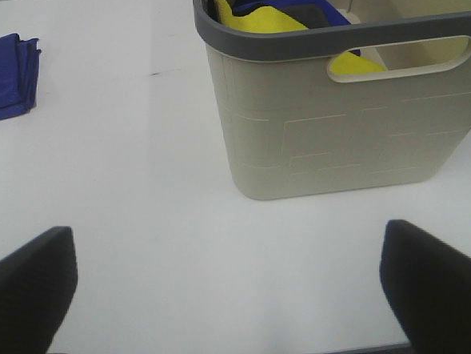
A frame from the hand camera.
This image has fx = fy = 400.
(1) teleop check: sideways distance from claw to the yellow cloth seen at (265, 19)?
[1] right by 59 mm
[2] left by 59 mm
Solution: [1] right by 59 mm
(2) Robot, how far forward along the approach axis is the yellow cloth seen at (265, 19) from your fingertips?
[1] 217 mm
[2] 420 mm
Solution: [2] 420 mm
(3) In the tool frame, what's the up-or-down component of the offset to the yellow cloth seen at (265, 19) from the tool axis?
[1] down by 43 mm
[2] up by 43 mm
Solution: [2] up by 43 mm
